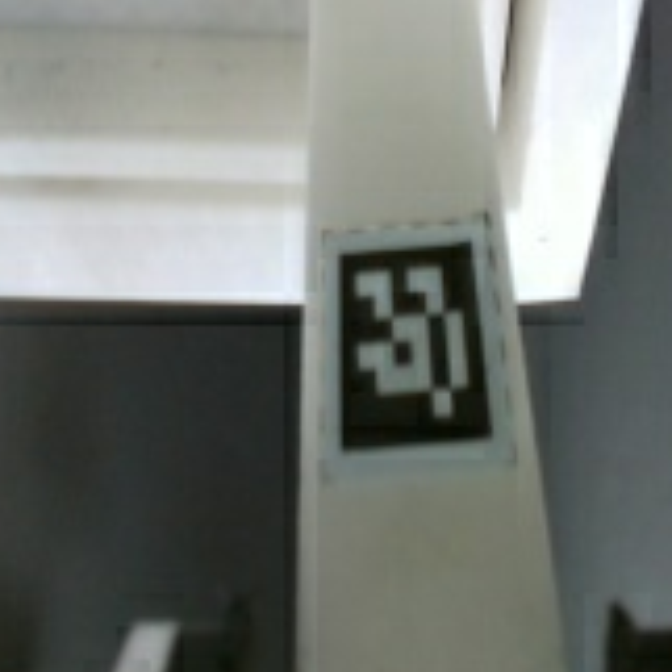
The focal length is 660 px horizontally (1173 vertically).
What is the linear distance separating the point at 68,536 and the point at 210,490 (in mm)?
65

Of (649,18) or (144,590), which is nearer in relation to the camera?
(649,18)

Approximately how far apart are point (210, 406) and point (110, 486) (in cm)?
5.2

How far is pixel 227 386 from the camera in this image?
240mm

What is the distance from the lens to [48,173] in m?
0.17

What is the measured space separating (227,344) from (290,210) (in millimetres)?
74

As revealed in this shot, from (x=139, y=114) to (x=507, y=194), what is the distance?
0.296 feet

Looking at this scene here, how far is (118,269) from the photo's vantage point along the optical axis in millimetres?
174

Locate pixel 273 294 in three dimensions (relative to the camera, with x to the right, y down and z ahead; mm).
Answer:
(-16, -6, 175)

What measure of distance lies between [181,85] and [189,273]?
0.03m

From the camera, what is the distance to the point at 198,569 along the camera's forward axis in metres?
0.29

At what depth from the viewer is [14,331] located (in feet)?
0.76

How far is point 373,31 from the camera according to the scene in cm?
10.0

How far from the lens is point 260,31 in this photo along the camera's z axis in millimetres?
174

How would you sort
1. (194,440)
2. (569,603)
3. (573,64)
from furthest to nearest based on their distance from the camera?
(569,603) > (194,440) > (573,64)

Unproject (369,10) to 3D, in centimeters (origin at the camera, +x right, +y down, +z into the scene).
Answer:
(0.5, -2.8, 10.1)

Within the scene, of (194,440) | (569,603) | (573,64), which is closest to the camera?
(573,64)

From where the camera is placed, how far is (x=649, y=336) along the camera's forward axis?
21.9cm

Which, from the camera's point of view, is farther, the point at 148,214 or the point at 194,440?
the point at 194,440

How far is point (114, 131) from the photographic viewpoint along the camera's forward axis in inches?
6.33

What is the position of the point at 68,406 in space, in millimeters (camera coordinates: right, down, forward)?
(-96, 14, 249)

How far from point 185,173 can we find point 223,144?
0.01 m

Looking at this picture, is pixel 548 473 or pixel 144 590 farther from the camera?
pixel 144 590
